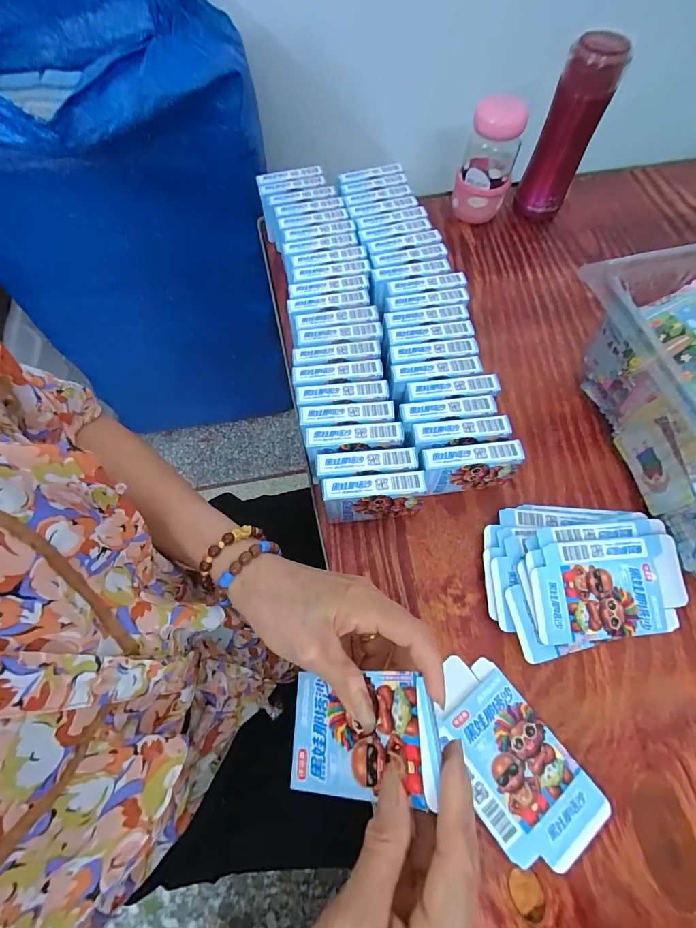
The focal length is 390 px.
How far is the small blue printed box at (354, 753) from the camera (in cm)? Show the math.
Endpoints: (293, 742), (439, 742)
Real span ~ 9.1 cm
Apparent span = 439 - 293 = 146 px
Distance from the camera = focal length * real span / apparent span = 390 * 9.1 / 146 = 24.3 cm
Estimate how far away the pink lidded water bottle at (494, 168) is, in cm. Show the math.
Endpoints: (506, 95), (470, 224)
Real span ~ 18.4 cm
Apparent span = sqrt((506 - 470)**2 + (224 - 95)**2) = 134 px
Distance from the camera = focal length * real span / apparent span = 390 * 18.4 / 134 = 53.6 cm
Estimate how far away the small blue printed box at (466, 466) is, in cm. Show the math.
Endpoints: (423, 471), (524, 458)
Real span ~ 10.0 cm
Apparent span = sqrt((524 - 423)**2 + (471 - 458)**2) = 102 px
Distance from the camera = focal length * real span / apparent span = 390 * 10.0 / 102 = 38.2 cm
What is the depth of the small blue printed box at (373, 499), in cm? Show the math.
Endpoints: (323, 501), (427, 492)
Real span ~ 10.0 cm
Apparent span = sqrt((427 - 323)**2 + (501 - 492)**2) = 104 px
Distance from the camera = focal length * real span / apparent span = 390 * 10.0 / 104 = 37.5 cm
